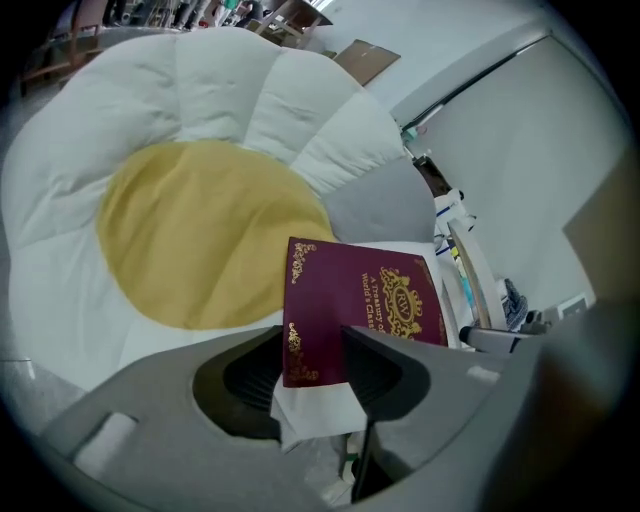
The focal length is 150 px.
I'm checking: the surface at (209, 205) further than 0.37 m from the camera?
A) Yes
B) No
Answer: B
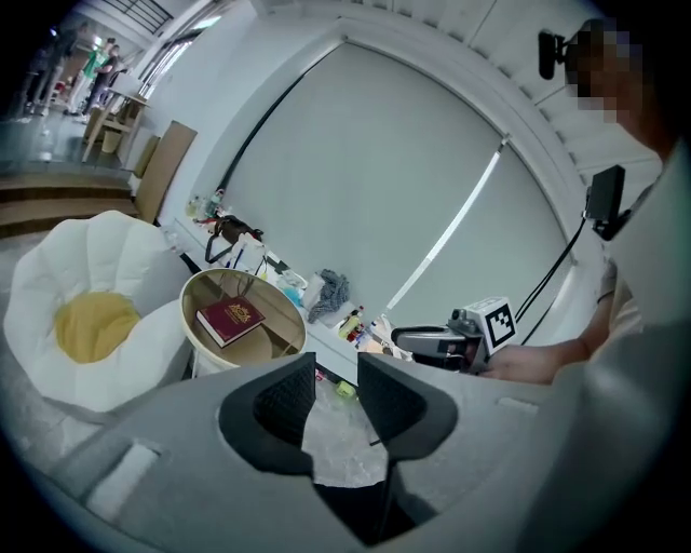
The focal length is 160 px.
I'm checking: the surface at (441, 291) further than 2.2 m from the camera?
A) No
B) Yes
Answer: A
